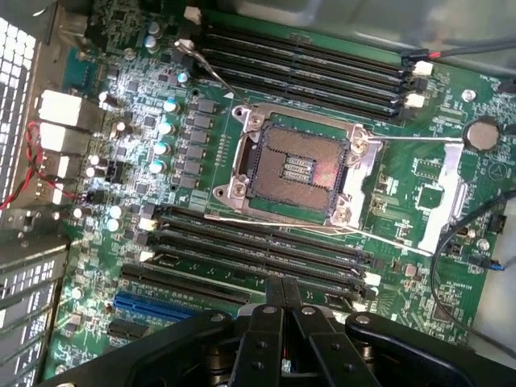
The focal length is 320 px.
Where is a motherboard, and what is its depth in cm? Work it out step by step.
Position in the image: (323, 171)
Edges: (78, 188), (481, 203)
Apparent size = sqrt((481 - 78)^2 + (203 - 188)^2) = 403 px
Actual size ≈ 27.5 cm
Distance from the camera = focal length * actual size / apparent size = 320 * 27.5 / 403 = 21.8 cm
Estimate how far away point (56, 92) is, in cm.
18.8
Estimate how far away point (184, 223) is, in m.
0.214
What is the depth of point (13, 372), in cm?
19.8
